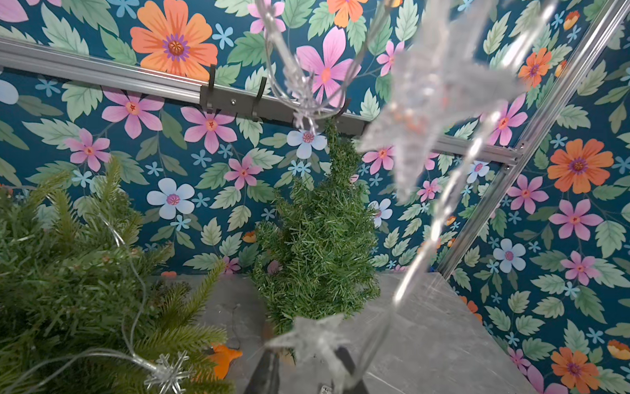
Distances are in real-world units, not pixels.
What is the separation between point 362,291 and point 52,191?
1.408 feet

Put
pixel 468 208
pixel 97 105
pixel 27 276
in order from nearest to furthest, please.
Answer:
pixel 27 276, pixel 97 105, pixel 468 208

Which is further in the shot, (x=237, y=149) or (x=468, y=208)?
(x=468, y=208)

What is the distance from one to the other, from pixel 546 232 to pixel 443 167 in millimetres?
295

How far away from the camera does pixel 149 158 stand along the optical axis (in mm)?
510

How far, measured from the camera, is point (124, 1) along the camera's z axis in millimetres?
390

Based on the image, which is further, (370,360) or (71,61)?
(370,360)

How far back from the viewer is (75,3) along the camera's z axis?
377mm

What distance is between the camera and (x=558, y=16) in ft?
1.933

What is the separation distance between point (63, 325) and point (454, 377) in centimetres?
71.7

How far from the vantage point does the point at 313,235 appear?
0.401 m

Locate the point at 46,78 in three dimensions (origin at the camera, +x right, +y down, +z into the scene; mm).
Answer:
(-393, -162, 405)

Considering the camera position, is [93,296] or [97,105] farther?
[97,105]

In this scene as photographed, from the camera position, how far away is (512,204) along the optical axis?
78.8 centimetres

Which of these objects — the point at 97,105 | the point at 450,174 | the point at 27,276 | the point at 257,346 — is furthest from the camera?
the point at 450,174

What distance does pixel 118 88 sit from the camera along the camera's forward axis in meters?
0.418

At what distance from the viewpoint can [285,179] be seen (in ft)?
2.042

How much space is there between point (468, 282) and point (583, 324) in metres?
0.283

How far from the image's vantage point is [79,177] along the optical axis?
0.486 m

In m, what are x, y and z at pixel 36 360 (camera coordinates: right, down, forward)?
(-0.163, 0.089, 0.158)

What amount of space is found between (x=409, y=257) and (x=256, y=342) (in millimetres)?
543

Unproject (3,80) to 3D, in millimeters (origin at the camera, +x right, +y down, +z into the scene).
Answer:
(-440, -155, 391)

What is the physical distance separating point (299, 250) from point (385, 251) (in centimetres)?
51.2
